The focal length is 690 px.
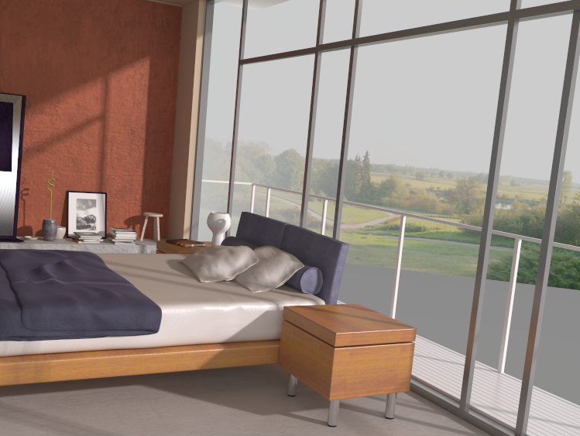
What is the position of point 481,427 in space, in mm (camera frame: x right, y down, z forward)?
(1131, 1234, 3987)

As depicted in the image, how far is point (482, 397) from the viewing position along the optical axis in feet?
14.2

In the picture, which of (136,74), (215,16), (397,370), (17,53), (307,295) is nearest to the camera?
(397,370)

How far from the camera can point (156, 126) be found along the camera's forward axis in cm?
862

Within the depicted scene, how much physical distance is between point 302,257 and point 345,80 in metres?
20.3

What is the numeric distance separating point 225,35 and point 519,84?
10.5 meters

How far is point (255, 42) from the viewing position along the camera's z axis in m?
25.2

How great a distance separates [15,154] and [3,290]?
12.9ft

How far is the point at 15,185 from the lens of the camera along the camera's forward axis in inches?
296

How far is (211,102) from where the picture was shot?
25.7 metres

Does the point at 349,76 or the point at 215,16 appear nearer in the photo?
the point at 349,76

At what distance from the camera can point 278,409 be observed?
4058 mm

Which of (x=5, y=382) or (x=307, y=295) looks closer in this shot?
(x=5, y=382)

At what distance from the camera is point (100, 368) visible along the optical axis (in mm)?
3816

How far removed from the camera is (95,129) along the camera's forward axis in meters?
8.29

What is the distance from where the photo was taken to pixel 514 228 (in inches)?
938

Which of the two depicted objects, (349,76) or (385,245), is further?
(385,245)

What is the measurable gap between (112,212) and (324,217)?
9.38ft

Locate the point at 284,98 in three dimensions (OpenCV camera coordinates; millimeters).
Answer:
(-191, -4299, 25103)

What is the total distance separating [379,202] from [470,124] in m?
4.15

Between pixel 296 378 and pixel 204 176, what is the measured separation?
875 inches

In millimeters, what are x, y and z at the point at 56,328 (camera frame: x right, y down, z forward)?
(-1257, 594, 3705)

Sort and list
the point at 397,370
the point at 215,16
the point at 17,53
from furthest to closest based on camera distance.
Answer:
the point at 215,16, the point at 17,53, the point at 397,370
